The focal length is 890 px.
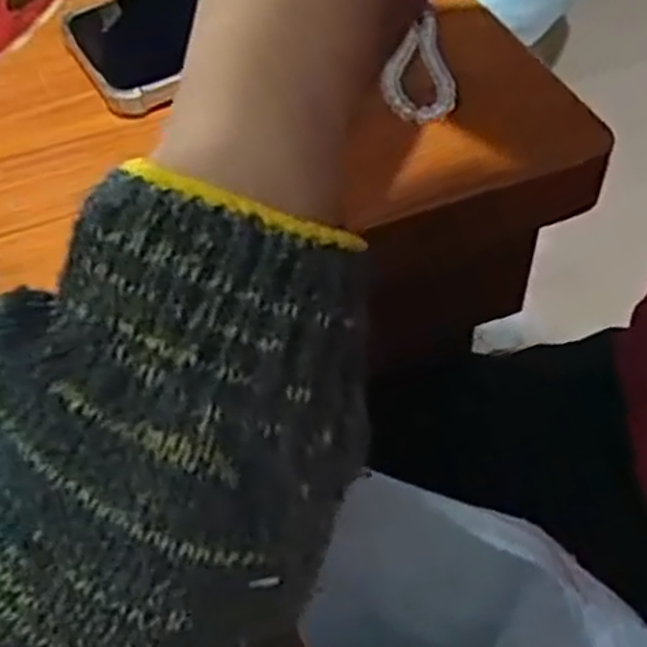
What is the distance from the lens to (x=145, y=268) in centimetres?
16.2

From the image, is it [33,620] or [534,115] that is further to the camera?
[534,115]

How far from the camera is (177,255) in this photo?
161 mm

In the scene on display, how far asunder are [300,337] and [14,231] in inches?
9.13

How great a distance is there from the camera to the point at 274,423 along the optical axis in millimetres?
158

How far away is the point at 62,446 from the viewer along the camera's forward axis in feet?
0.512

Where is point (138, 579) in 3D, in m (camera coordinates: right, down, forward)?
(-0.032, 0.044, 0.150)

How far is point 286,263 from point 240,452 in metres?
0.035

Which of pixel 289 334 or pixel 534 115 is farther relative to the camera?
pixel 534 115

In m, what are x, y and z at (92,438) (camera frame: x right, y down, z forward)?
(-0.041, 0.020, 0.156)

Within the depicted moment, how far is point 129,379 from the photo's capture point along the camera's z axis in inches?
6.19

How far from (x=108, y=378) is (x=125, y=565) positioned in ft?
0.107

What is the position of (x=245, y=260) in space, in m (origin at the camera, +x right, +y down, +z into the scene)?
(-0.014, -0.011, 0.159)

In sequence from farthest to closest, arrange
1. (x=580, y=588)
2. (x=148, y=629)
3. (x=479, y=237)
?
(x=479, y=237)
(x=580, y=588)
(x=148, y=629)

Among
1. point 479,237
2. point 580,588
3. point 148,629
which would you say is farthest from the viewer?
point 479,237

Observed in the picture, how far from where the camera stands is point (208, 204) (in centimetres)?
16.3

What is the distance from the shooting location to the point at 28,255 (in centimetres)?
34.8

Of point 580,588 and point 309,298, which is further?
point 580,588

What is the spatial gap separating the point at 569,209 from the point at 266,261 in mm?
262

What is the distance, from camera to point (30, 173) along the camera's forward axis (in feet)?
1.233

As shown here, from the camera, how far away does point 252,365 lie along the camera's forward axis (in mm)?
158

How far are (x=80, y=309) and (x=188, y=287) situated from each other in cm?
2.4
